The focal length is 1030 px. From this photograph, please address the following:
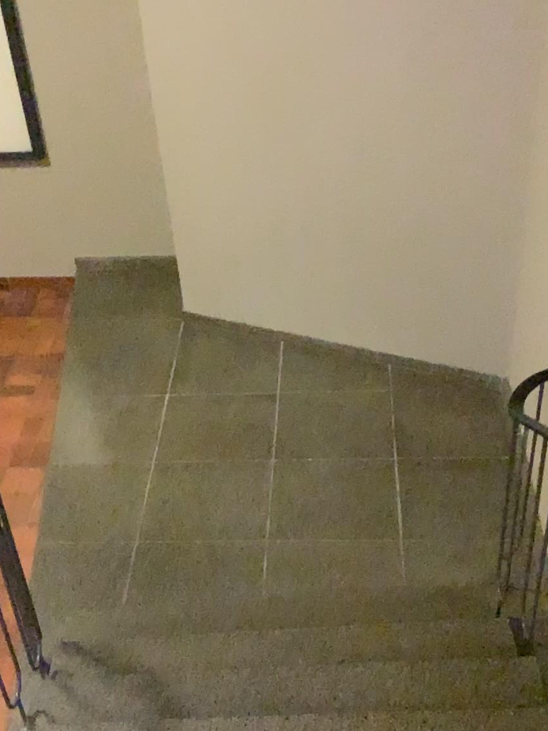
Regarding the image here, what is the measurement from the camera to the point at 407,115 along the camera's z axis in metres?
4.65

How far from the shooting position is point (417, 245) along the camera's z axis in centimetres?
499

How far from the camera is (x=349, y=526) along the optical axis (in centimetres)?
447

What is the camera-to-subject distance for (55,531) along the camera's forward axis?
4.54m

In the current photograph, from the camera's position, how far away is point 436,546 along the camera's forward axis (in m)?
4.30

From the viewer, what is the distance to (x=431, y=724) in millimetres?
2903

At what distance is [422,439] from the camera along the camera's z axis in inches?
196

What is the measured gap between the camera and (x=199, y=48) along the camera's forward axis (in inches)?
195

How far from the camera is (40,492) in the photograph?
477cm

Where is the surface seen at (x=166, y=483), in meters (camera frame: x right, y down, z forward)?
(-0.51, 0.55, 4.80)

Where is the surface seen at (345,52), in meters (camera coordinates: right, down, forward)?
(0.31, -1.36, 4.63)

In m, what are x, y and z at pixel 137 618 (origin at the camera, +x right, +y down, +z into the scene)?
(-0.52, 0.97, 3.86)
